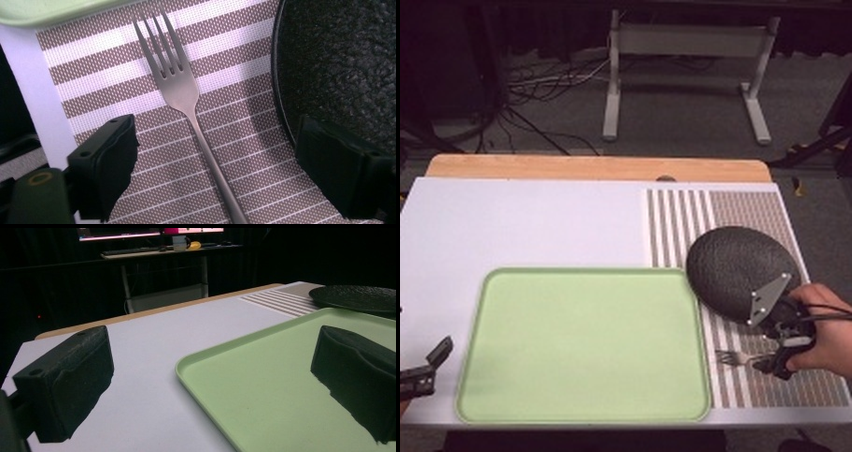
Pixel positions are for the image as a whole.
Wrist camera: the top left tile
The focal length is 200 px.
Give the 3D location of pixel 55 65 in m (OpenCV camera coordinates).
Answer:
(-0.091, -0.030, 0.129)

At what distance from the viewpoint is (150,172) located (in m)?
0.138

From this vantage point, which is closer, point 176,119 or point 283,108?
point 283,108

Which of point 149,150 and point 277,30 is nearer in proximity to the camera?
point 277,30

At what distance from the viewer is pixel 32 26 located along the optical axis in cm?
12.2

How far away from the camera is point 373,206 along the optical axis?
0.208 ft

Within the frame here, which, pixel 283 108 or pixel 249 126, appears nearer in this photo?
pixel 283 108

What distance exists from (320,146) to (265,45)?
0.083 meters

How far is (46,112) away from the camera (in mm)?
131

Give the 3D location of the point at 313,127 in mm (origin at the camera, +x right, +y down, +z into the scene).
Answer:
(47, 6, 82)

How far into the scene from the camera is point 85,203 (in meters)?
0.063

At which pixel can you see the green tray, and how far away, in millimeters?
[42, 11], 125 millimeters

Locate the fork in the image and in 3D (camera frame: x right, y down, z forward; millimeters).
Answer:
(187, 107), at (-7, -3, 136)

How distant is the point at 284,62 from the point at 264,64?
0.021m

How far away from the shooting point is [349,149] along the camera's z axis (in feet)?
0.216

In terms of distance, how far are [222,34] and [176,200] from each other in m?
0.118

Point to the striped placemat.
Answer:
(140, 60)

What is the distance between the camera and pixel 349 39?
0.425 feet

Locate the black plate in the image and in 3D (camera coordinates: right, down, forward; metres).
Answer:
(340,60), at (0.092, -0.033, 0.130)

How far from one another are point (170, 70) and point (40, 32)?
0.084 m

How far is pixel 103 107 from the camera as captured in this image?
0.133 m
